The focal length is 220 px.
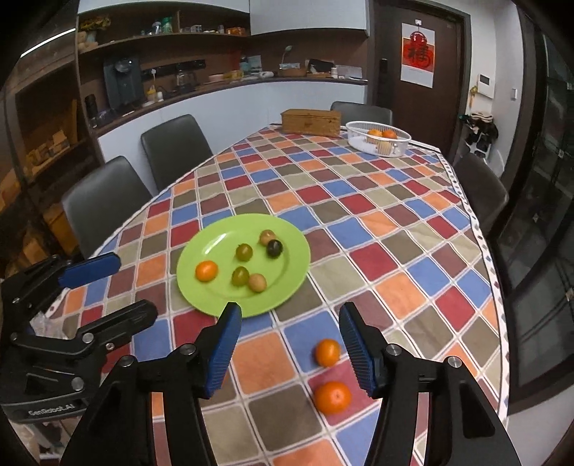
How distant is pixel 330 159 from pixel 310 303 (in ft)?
1.70

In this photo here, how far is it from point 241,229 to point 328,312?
222mm

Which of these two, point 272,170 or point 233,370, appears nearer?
point 233,370

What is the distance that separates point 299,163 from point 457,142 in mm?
1949

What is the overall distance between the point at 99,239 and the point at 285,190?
0.77m

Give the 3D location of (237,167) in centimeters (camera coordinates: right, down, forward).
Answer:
(-16.3, -24.6, 64.5)

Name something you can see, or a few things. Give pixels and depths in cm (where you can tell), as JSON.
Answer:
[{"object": "white basket", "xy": [379, 138], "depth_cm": 62.8}, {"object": "dark plum", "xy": [274, 248], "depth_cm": 35.1}, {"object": "green plate", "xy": [215, 258]}]

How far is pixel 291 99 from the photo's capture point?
167.1 centimetres

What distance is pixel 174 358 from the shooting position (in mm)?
72

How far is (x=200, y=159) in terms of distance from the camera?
43.42 inches

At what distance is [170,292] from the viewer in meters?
0.32

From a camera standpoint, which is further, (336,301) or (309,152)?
(309,152)

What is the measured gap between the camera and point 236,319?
11.7cm

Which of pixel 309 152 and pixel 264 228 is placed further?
pixel 309 152

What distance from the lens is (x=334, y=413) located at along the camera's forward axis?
0.596 ft

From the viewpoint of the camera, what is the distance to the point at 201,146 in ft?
3.58

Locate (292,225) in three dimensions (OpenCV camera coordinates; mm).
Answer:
(5, -39, 398)

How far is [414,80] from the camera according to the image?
1425 mm
